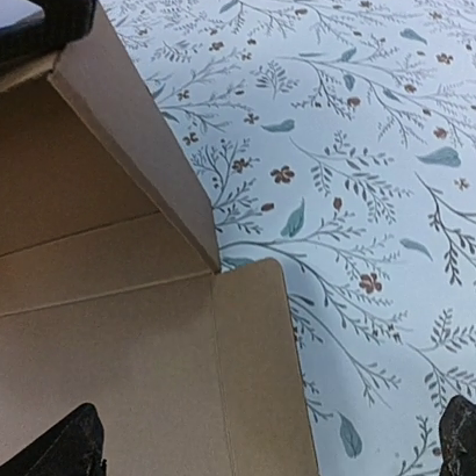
Is the box @ (103,379) beyond where the jaws end up after a 2 in advance along their pointing direction?
Answer: yes
distance left right from fingers to the box @ (103,379) (inches)?
Answer: left: 4.3 in
